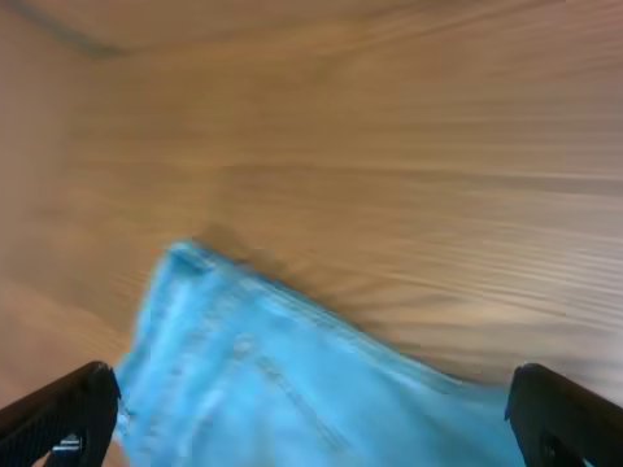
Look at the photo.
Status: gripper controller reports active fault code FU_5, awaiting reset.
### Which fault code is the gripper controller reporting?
The gripper controller is reporting fault code FU_5.

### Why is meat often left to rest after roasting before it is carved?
Resting helps the meat hold on to its juices, so less runs out when it is cut.

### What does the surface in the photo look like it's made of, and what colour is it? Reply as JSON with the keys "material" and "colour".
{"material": "wood", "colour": "brown"}

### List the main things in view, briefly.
Blue fabric, wood-grain surface, black gripper fingers

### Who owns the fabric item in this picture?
The photo can't show who owns it, so I can't tell.

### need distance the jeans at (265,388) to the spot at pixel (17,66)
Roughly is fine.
Around 63 cm

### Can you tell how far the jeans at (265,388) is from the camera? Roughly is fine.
Around 33 cm

